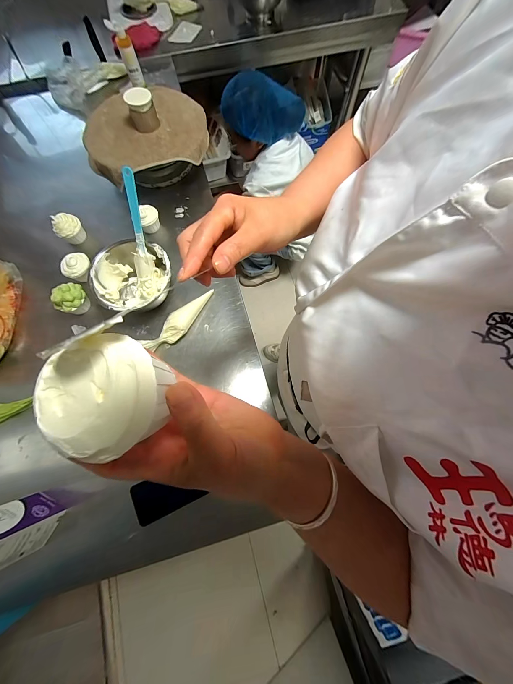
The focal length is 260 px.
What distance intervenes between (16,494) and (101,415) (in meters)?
1.76

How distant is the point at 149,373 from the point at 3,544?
48.3 cm

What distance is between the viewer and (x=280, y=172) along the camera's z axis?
93.9 centimetres

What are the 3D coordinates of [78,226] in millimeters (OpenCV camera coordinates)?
(-455, -294, 661)

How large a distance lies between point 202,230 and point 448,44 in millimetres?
217

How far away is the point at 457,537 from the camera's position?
14.1 cm

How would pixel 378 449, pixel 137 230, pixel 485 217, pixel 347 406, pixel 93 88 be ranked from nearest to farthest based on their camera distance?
pixel 485 217
pixel 378 449
pixel 347 406
pixel 137 230
pixel 93 88

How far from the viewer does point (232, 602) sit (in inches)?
37.08

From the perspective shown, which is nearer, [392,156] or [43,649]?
[392,156]

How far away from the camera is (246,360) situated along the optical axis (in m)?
0.60

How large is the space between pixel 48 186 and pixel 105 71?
2.016 feet

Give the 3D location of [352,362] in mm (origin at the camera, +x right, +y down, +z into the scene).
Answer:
(78, 17, 210)

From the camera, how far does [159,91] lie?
72.3cm

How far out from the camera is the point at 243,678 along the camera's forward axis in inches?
34.96

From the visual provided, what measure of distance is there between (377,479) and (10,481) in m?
1.87

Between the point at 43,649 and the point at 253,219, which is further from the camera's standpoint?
the point at 43,649

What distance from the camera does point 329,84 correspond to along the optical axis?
5.230 ft

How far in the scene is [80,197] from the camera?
1.35m

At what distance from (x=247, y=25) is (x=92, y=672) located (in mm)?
2443

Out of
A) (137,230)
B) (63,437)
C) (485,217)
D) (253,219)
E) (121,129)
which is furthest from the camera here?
(121,129)

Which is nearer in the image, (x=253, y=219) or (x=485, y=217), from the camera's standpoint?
(x=485, y=217)

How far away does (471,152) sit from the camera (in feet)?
0.51

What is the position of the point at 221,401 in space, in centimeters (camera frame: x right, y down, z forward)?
(-2.8, 4.8, 21.0)
